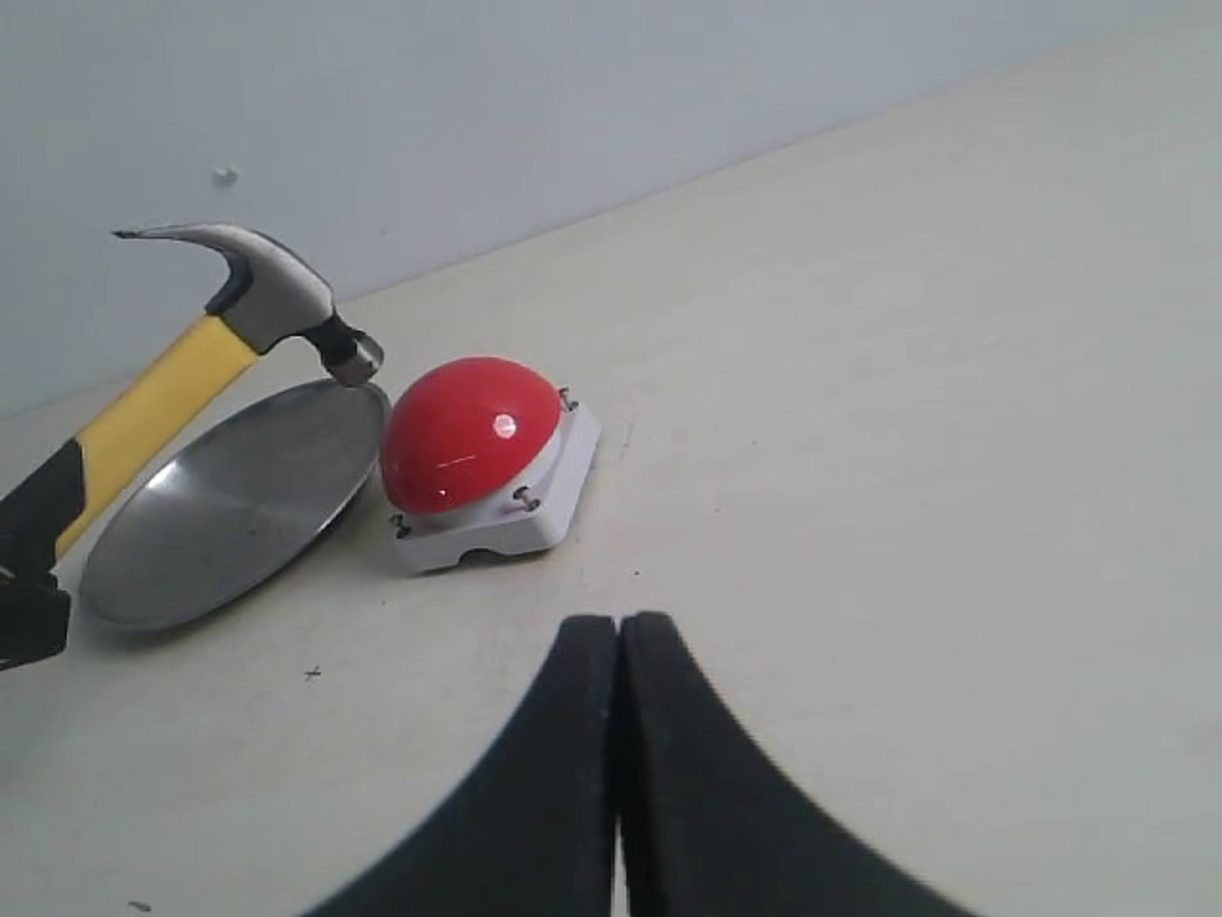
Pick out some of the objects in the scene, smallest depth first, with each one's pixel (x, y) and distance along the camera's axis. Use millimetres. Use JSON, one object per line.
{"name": "red dome push button", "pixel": [485, 453], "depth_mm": 408}
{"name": "gray metal pan", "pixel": [245, 499], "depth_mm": 594}

